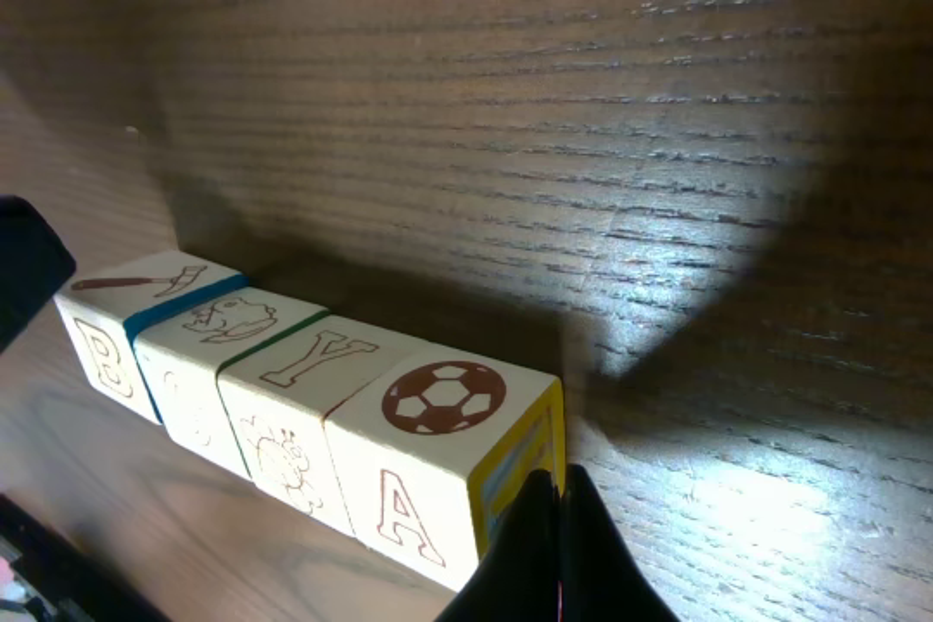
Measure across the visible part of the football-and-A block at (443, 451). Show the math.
True span ≈ 4.2 cm
Endpoints: (358, 538), (525, 370)
Span in pixels = sqrt((525 - 358)^2 + (538 - 370)^2) = 237 px
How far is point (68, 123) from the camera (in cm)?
15.4
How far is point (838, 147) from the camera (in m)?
0.07
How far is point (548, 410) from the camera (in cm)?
9.9
